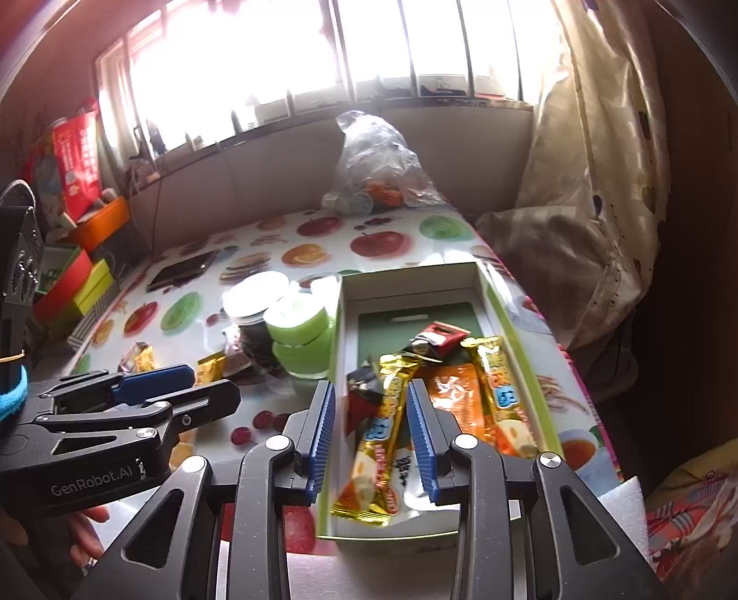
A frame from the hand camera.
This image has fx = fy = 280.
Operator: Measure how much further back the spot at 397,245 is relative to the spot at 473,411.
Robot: About 22.0cm.
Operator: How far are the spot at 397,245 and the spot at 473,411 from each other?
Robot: About 28.1cm.
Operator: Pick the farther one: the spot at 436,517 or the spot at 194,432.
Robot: The spot at 194,432.
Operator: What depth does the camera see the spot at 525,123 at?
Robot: About 50.5cm.
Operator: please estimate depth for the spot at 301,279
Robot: About 38.1cm.
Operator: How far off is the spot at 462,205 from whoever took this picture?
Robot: About 64.0cm.
